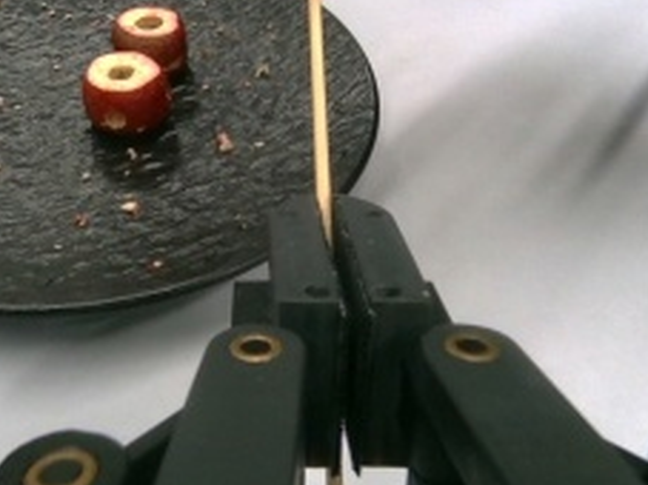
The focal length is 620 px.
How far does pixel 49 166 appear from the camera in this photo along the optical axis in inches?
7.72

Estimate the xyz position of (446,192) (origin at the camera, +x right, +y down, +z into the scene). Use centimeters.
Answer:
(4.4, -1.8, 23.0)

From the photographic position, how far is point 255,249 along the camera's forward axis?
17.2 cm

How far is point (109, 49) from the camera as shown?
244mm

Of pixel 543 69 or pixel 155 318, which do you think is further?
pixel 543 69

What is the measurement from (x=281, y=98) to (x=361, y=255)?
155mm

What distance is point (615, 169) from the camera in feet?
0.825

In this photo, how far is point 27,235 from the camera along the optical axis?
17.1 cm

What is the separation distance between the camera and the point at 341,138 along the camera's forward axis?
0.693 ft

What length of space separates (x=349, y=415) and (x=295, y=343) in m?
0.018

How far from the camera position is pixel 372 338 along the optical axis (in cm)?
7.7

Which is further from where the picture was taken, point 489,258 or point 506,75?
point 506,75

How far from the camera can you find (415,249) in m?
0.210

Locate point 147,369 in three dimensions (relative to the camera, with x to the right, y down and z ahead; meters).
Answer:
(-0.048, 0.035, 0.166)

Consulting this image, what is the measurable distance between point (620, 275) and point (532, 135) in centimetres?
7.1

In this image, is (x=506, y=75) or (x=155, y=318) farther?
(x=506, y=75)

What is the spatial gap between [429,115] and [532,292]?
0.091 m

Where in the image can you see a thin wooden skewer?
(318,87)
